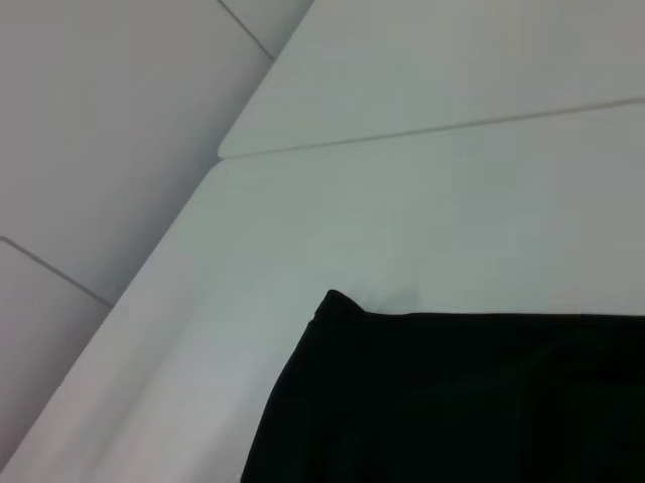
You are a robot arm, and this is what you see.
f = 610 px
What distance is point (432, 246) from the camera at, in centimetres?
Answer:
39.8 cm.
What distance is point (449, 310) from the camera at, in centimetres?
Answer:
35.5 cm.
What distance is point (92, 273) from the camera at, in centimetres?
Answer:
73.2 cm.
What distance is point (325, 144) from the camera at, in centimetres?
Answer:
58.2 cm.
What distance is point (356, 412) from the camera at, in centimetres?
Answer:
34.5 cm.
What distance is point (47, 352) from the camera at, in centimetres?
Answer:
71.1 cm.
